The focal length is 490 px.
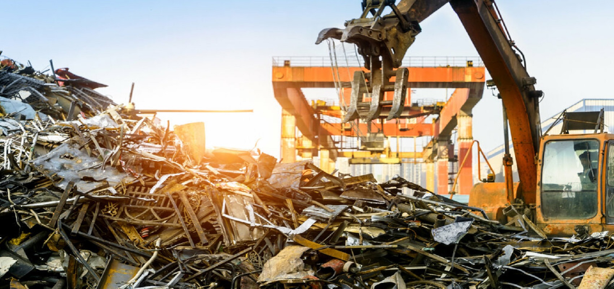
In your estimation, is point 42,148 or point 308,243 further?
point 42,148

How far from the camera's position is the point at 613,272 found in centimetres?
457

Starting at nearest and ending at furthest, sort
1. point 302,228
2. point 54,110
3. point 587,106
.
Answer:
point 302,228, point 54,110, point 587,106

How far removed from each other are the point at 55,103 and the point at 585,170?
11.8 meters

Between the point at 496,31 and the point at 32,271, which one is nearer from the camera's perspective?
the point at 32,271

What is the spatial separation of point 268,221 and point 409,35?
296 cm

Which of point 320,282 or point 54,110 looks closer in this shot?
point 320,282

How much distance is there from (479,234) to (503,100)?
91.6 inches

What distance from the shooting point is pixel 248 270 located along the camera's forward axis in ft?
18.3

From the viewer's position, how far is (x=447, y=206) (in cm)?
753

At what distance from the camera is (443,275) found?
207 inches

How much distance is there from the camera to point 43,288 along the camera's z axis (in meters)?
5.28

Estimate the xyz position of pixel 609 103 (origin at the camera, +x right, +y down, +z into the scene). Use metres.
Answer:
(20.64, -2.82, 33.62)

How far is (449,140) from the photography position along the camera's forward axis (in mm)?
27156

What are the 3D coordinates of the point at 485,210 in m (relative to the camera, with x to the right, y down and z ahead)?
(3.08, 1.13, 8.48)

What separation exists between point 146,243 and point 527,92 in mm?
6020

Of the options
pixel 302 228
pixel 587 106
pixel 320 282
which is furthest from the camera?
pixel 587 106

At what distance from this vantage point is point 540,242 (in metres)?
6.27

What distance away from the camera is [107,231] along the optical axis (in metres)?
6.20

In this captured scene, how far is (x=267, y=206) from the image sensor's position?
7.02 metres

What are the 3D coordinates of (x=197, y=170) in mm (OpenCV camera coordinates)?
(-1823, 428, 8180)

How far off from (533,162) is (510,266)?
3.08 metres

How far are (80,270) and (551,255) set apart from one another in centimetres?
521
